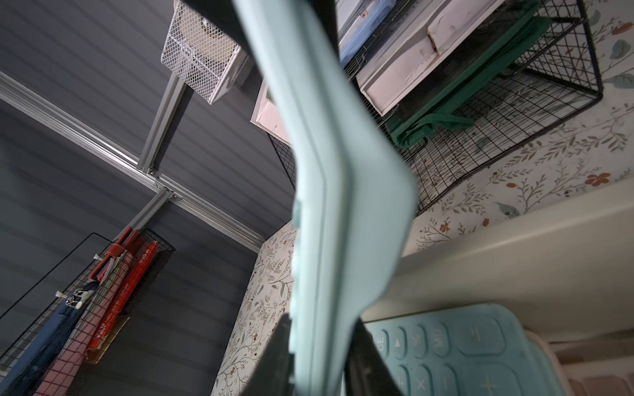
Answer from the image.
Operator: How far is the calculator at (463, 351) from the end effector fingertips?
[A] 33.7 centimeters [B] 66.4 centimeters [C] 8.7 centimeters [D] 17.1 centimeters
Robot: C
